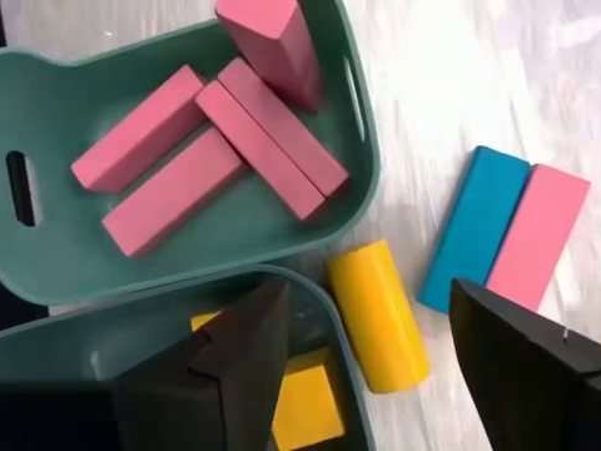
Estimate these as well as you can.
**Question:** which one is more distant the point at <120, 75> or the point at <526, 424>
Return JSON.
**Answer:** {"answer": "point at <120, 75>"}

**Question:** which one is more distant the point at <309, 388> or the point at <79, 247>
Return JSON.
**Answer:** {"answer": "point at <79, 247>"}

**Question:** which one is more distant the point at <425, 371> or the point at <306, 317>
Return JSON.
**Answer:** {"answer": "point at <306, 317>"}

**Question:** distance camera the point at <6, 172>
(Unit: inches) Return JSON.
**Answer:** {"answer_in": 7.2}

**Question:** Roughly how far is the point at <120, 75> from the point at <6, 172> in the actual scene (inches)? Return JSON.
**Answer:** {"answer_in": 2.5}

